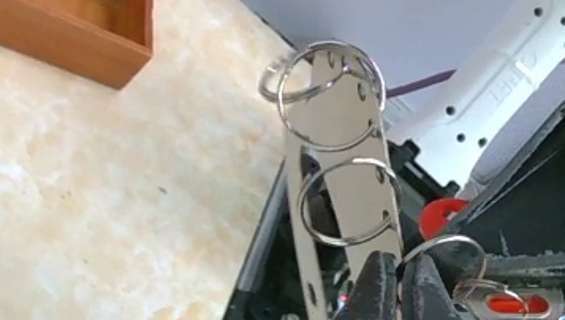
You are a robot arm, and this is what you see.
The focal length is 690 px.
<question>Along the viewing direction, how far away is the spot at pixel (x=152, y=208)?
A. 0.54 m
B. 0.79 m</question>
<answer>A.</answer>
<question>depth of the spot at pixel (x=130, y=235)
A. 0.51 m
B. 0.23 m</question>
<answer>A.</answer>
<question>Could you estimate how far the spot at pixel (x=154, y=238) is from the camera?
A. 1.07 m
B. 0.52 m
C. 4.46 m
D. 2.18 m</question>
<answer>B.</answer>
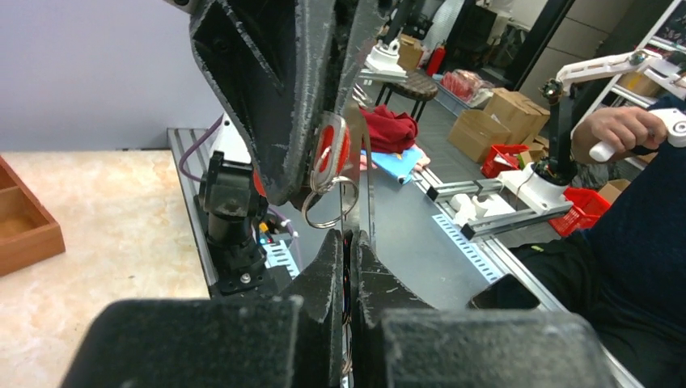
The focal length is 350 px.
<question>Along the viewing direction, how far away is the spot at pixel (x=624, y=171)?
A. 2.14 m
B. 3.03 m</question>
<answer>B.</answer>
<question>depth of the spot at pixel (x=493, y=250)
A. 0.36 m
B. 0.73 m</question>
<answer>B.</answer>
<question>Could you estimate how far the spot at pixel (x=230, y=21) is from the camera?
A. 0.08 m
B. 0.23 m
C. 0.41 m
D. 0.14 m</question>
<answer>D.</answer>
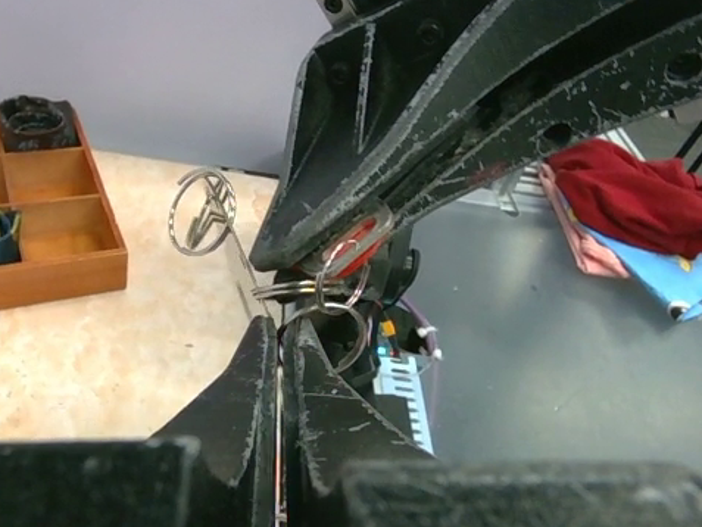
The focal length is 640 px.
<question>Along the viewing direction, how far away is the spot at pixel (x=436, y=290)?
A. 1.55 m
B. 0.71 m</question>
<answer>B.</answer>
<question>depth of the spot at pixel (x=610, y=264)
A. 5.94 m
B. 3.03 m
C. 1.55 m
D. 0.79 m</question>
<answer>D.</answer>
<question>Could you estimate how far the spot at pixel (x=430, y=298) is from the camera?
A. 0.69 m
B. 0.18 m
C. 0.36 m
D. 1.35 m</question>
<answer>A.</answer>
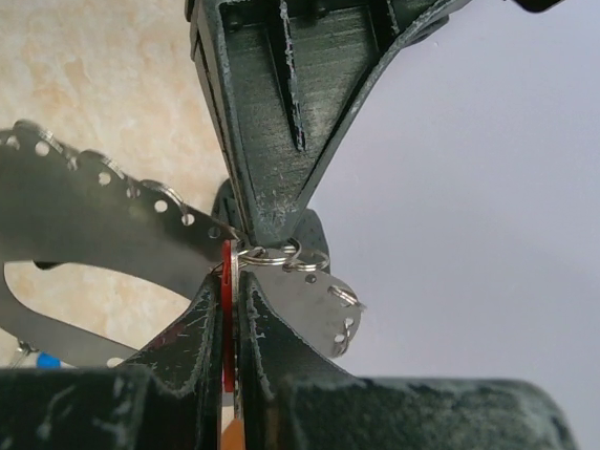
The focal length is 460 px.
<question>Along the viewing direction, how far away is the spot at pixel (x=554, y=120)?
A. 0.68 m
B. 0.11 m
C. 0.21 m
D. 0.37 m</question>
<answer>A.</answer>
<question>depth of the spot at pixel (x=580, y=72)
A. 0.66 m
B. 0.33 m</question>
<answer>A.</answer>
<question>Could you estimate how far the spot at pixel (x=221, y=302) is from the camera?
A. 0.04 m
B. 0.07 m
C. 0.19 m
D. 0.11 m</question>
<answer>D.</answer>
